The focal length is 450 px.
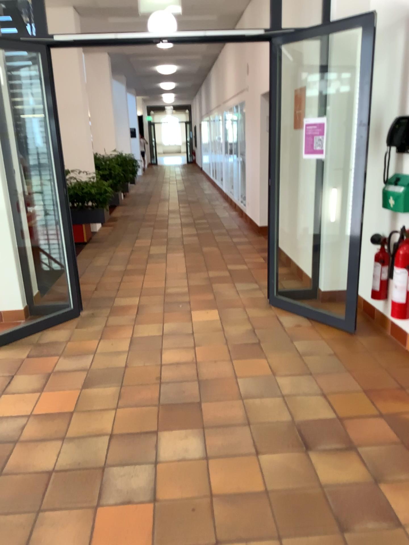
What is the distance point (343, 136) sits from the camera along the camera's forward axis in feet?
12.6

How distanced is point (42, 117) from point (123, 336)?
6.28ft

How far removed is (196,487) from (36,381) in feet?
4.94

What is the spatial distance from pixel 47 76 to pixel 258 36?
172cm

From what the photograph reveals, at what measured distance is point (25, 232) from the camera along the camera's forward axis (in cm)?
401

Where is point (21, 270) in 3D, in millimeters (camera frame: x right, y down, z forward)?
(-1646, 35, 4043)

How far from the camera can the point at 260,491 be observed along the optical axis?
6.72ft

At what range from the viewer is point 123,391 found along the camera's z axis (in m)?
2.90

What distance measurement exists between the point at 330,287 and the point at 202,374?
71.5 inches

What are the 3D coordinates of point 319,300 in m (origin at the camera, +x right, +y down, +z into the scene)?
(1.11, 0.32, 4.30)

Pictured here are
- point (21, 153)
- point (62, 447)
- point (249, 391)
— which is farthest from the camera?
point (21, 153)

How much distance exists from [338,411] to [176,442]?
0.97 m

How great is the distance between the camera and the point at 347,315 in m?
3.66

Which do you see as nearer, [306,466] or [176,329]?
[306,466]

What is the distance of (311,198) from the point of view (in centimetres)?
441

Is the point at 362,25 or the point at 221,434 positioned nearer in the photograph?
the point at 221,434

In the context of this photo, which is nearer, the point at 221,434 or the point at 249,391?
the point at 221,434

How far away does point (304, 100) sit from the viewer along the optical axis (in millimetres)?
4227

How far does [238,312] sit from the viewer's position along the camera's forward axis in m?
4.16

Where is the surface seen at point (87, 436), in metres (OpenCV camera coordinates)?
(-0.64, 0.94, 2.47)

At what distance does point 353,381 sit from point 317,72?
2.71m

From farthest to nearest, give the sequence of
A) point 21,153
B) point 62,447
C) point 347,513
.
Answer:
point 21,153 → point 62,447 → point 347,513

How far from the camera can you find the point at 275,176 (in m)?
3.95
